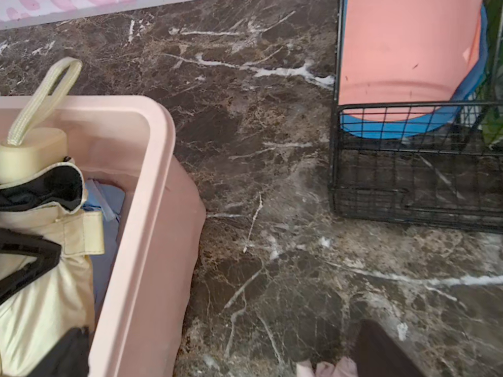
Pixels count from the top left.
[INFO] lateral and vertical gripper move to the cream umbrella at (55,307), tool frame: left 4.2 inches / down 4.0 inches
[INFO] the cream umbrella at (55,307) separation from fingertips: 7.0 inches
